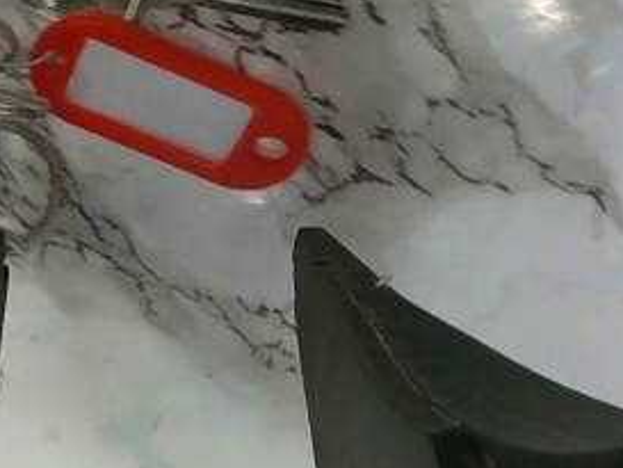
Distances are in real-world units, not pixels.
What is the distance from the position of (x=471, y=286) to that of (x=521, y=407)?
0.298ft

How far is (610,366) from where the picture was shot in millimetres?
183

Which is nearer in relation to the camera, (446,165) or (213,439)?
(446,165)

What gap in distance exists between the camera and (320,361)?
128mm

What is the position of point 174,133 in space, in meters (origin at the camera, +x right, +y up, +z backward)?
(-0.024, 0.017, -0.153)

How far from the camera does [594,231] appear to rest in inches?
6.51

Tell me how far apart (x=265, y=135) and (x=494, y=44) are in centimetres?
4.0

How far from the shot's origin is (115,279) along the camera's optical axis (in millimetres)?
172

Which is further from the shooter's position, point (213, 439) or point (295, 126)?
point (213, 439)

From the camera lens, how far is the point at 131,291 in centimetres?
17.3

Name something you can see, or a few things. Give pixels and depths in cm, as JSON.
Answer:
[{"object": "red-tagged key", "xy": [172, 99], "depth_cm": 15.0}]

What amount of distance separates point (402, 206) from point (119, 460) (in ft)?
0.288

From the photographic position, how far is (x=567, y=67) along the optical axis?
14.8 centimetres

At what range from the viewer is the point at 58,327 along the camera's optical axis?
0.179 metres

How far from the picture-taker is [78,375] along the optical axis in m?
0.186

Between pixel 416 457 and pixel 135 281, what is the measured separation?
0.340ft

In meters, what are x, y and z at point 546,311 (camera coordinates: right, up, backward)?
(0.043, -0.014, -0.175)
